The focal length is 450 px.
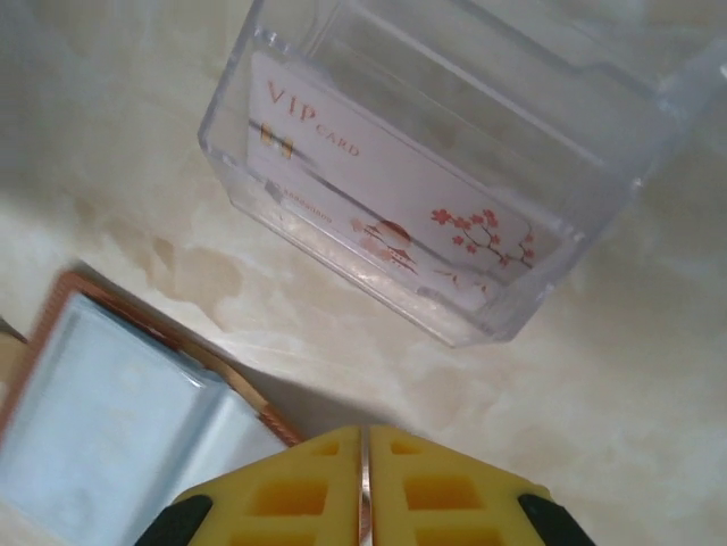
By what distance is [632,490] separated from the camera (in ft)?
0.55

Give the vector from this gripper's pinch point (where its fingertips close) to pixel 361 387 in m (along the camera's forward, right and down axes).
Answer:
(0.082, -0.001, 0.007)

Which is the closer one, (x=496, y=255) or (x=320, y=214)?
(x=496, y=255)

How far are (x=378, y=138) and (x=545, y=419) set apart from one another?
0.12 metres

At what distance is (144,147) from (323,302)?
0.09 meters

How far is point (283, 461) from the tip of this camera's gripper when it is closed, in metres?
0.03

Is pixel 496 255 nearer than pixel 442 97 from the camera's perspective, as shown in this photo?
Yes

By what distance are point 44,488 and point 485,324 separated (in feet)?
0.63

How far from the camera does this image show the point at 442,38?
154mm

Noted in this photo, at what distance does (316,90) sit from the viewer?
134mm

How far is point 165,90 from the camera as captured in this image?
168mm

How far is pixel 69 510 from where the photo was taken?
18.3cm

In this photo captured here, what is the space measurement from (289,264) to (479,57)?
0.329 ft

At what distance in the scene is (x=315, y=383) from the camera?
17.7cm

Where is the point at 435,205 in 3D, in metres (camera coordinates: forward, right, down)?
(0.129, 0.021, -0.021)

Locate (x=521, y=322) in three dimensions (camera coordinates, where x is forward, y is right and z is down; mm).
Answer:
(165, 58, 16)

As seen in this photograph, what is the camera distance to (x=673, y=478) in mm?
166

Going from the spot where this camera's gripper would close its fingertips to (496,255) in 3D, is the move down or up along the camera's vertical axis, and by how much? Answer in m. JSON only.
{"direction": "up", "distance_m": 0.042}

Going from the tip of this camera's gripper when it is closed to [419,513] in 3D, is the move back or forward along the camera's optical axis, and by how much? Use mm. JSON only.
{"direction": "back", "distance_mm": 34}

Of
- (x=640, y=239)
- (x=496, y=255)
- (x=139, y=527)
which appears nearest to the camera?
(x=496, y=255)

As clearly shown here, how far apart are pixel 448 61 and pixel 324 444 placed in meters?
0.13

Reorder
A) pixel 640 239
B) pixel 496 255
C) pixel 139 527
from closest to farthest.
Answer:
pixel 496 255 < pixel 640 239 < pixel 139 527

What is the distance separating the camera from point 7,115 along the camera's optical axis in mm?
176

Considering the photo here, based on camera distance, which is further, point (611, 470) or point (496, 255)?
point (611, 470)

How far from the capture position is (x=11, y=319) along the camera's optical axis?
189 millimetres

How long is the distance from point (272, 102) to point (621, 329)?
0.15m

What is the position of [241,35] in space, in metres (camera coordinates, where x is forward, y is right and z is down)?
(0.162, -0.045, -0.088)
